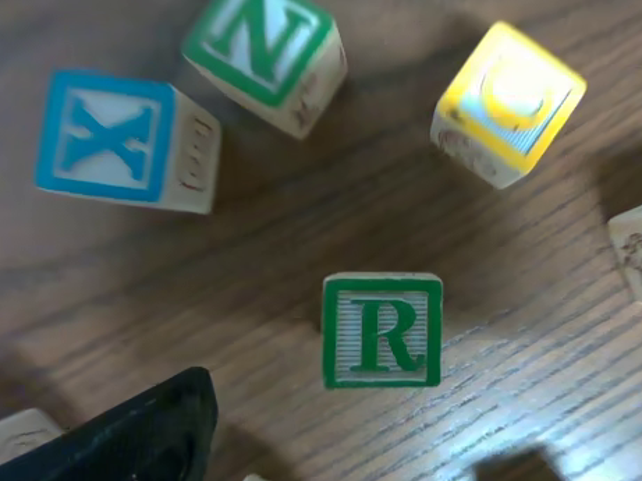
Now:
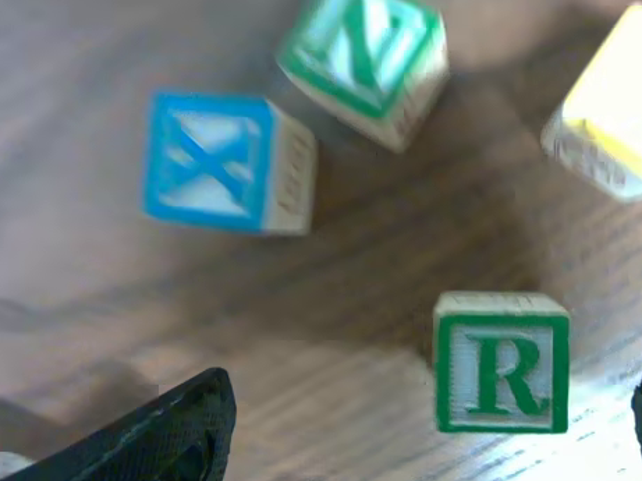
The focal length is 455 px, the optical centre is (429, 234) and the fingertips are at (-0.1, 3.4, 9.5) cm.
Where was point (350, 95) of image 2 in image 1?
[248, 84]
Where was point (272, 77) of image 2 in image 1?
[179, 67]
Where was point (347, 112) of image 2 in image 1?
[247, 99]
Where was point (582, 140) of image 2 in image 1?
[459, 132]
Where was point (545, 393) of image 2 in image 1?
[420, 351]
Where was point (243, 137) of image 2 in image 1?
[142, 115]
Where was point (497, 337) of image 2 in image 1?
[379, 302]
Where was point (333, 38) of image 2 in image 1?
[232, 30]
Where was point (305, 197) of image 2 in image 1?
[209, 179]
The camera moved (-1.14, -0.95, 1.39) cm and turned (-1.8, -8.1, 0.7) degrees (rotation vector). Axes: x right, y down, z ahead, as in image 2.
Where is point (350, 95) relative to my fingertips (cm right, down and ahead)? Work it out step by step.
Match in image 1: (248, 84)
Lens distortion: small
Without the rotation = (248, 84) rotated by (1.8, 8.1, -0.7) degrees = (316, 77)
Disparity in x = 316 - 350 = -34 px
Pixels from centre = 316 - 429 = -113 px
Depth = (focal length * move right - pixels from centre * move ahead) / disparity = (455 * (-1.14) - (-113) * 1.39) / (-34) = (-518.7 - (-157.07)) / (-34) = -361.63 / (-34) = 10.6 cm
Right of the camera = (x - centre x) * depth / focal length = (350 - 429) * 10.6 / 455 = -1.8 cm
Down from the camera = (y - centre y) * depth / focal length = (95 - 234) * 10.6 / 455 = -3.2 cm
From the fingertips = (right, down, depth) - fingertips = (-1.8, -3.2, 10.6) - (-0.1, 3.4, 9.5) = (-1.7, -6.6, 1.1) cm
Would closing now pinch that exact spot? no
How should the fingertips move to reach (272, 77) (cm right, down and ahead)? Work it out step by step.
Match in image 1: (179, 67)
Lens distortion: small
Without the rotation = (179, 67) rotated by (1.8, 8.1, -0.7) degrees = (253, 64)
Disparity in x = 253 - 272 = -19 px
Pixels from centre = 253 - 429 = -176 px
Depth = (focal length * move right - pixels from centre * move ahead) / disparity = (455 * (-1.14) - (-176) * 1.39) / (-19) = (-518.7 - (-244.64)) / (-19) = -274.06 / (-19) = 14.4 cm
Right of the camera = (x - centre x) * depth / focal length = (272 - 429) * 14.4 / 455 = -5.0 cm
Down from the camera = (y - centre y) * depth / focal length = (77 - 234) * 14.4 / 455 = -5.0 cm
From the fingertips = (right, down, depth) - fingertips = (-5.0, -5.0, 14.4) - (-0.1, 3.4, 9.5) = (-4.9, -8.4, 4.9) cm
Would closing now pinch that exact spot? no
